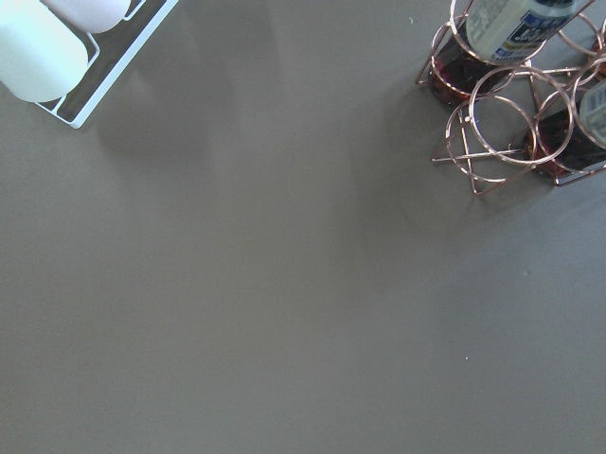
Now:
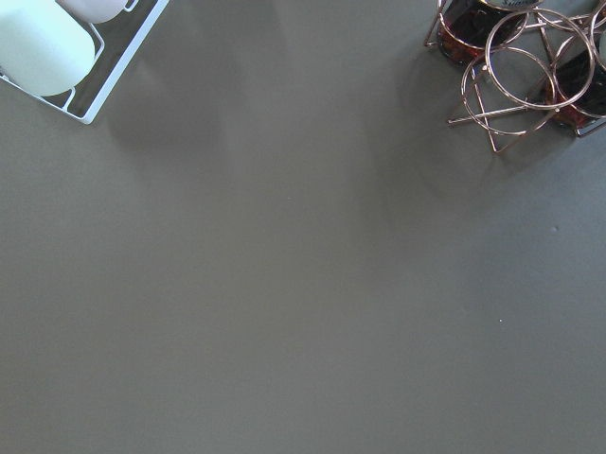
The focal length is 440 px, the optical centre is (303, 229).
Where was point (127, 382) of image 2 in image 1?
[92, 391]
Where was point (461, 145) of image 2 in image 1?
[443, 183]
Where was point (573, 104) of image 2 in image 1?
[551, 159]
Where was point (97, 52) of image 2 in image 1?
[90, 59]
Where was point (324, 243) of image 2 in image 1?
[300, 268]
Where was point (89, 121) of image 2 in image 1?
[78, 126]
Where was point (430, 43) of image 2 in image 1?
[421, 81]
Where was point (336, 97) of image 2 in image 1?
[325, 125]
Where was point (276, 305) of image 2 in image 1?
[248, 327]
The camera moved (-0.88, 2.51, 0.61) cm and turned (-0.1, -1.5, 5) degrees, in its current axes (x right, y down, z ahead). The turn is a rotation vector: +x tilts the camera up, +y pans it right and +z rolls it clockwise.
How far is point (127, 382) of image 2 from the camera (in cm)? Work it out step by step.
In image 1: (92, 391)
Lens distortion: small
Corrected for the turn = (92, 391) rotated by (0.1, 1.5, -5) degrees = (121, 405)
Parallax in y = 405 - 382 = 23 px
Pixels from centre = 405 - 229 = 176 px
Depth = (focal length · move down - pixels from centre · move ahead) / parallax = (440 · 2.51 - 176 · 0.61) / 23 = (1104.4 - 107.36) / 23 = 997.04 / 23 = 43.3 cm
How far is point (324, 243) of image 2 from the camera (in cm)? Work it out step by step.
In image 1: (300, 268)
Lens distortion: small
Corrected for the turn = (300, 268) rotated by (0.1, 1.5, -5) degrees = (315, 267)
Parallax in y = 267 - 243 = 24 px
Pixels from centre = 267 - 229 = 38 px
Depth = (focal length · move down - pixels from centre · move ahead) / parallax = (440 · 2.51 - 38 · 0.61) / 24 = (1104.4 - 23.18) / 24 = 1081.22 / 24 = 45.1 cm
